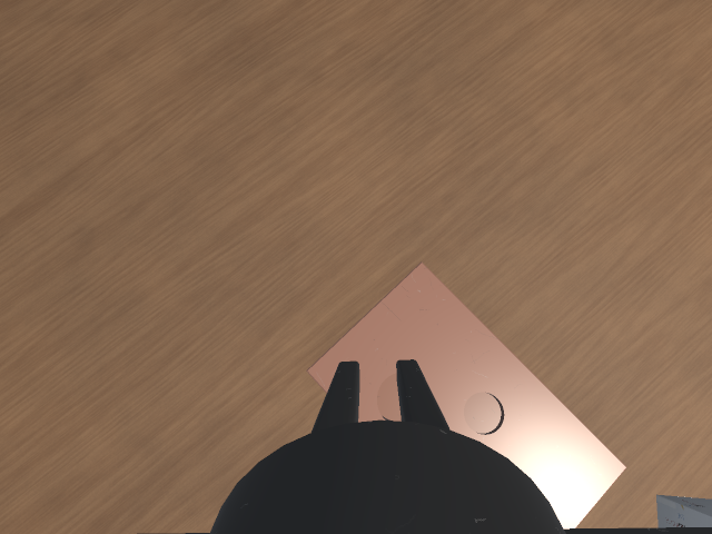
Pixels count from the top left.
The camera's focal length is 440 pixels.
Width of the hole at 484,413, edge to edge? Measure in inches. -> 0.6
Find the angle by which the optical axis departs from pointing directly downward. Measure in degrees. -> 13
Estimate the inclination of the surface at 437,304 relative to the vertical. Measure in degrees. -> 90
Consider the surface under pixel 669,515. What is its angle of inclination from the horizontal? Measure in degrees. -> 90
